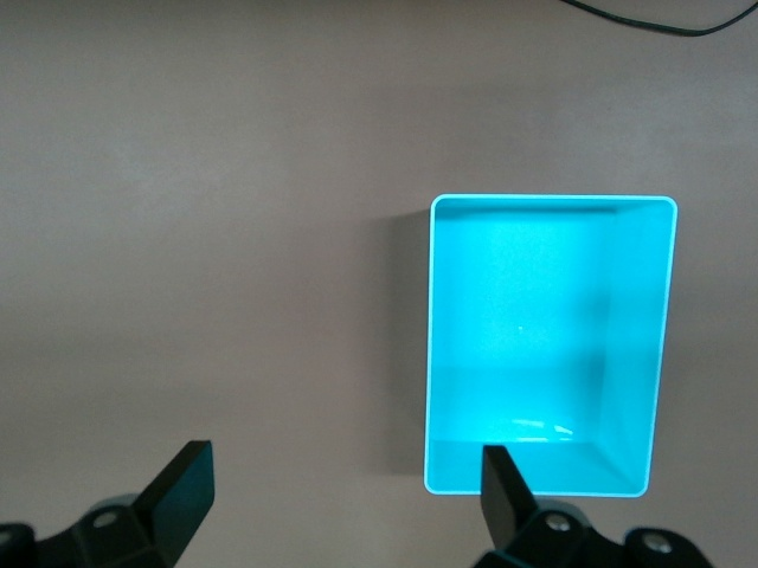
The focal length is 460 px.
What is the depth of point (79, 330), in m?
0.58
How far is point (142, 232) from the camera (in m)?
0.56
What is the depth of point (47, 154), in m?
0.55
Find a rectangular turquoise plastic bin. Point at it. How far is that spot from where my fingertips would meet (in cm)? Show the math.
Where the fingertips would meet: pixel (351, 452), depth ≈ 16.4 cm
Rectangular turquoise plastic bin: pixel (641, 343), depth ≈ 49.3 cm
Ahead = object depth - fingertip depth = 49.3 - 16.4 = 32.9 cm
Right of the fingertips ≈ 29.2 cm
Down from the fingertips ≈ 0.3 cm
Total distance = √(ahead² + right² + down²) = √(32.9² + 29.2² + 0.3²) = 44.0 cm
